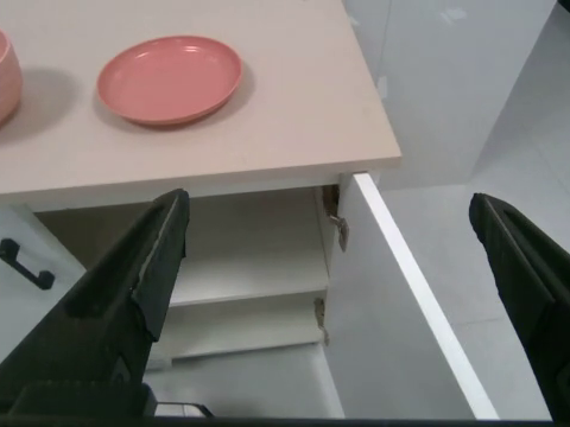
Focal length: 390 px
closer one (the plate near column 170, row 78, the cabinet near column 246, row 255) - The plate.
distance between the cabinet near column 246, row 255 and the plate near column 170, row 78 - 37.1 centimetres.
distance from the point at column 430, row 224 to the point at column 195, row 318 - 79.8 centimetres.
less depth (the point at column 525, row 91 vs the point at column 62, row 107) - The point at column 62, row 107.
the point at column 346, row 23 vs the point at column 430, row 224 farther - The point at column 430, row 224.
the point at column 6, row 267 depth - 52.1 centimetres.
